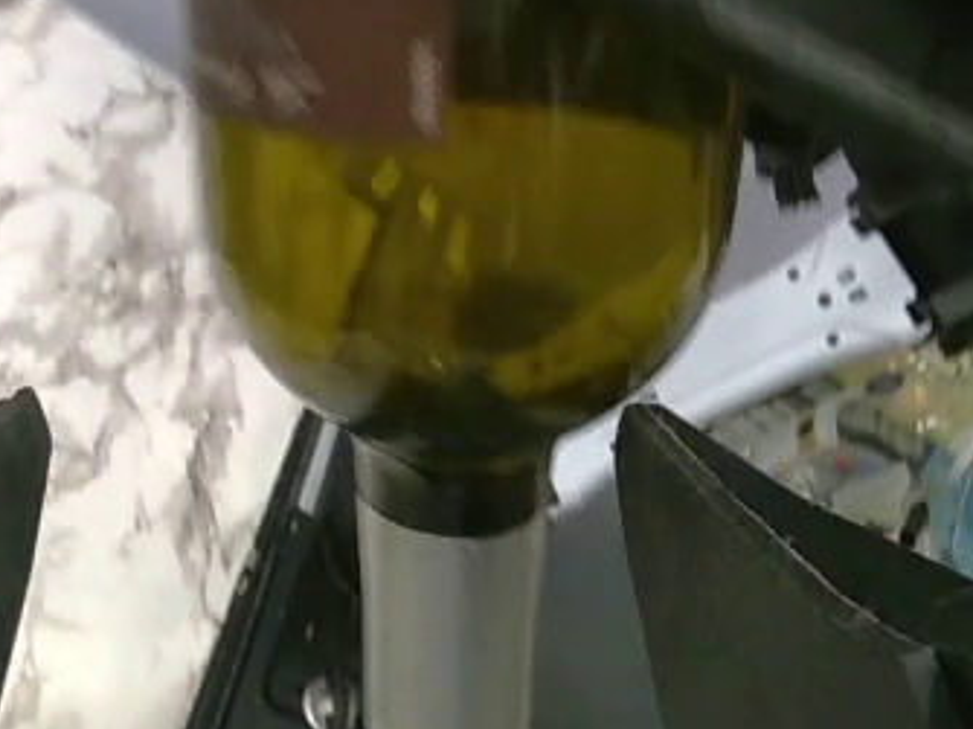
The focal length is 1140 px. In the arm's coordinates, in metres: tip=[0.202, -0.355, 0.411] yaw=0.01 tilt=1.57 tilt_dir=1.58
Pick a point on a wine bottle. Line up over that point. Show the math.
Wine bottle: pixel (471, 169)
Going straight down, the gripper lands at: (329, 428)
Error right in the image ≈ -0.007 m (as if seen from straight overhead; perspective puts the point's pixel right of the landing spot)
Error up in the image ≈ 0.008 m
Image right, in the arm's axes = (cos(yaw), sin(yaw)) = (cos(0.01), sin(0.01)) = (1.000, 0.010)
Image up, in the arm's axes = (-sin(yaw), cos(yaw)) = (-0.010, 1.000)
Move = error right × image right + error up × image up = -0.007 × (1.000, 0.010) + 0.008 × (-0.010, 1.000) = (-0.007, 0.008) m
Goal = tip + move = (0.202, -0.355) + (-0.007, 0.008) = (0.195, -0.347) m
Length of the move = √((-0.007)² + 0.008²) = 0.011 m
Lined up already (within 0.02 m)? 0.011 < 0.02, so yes
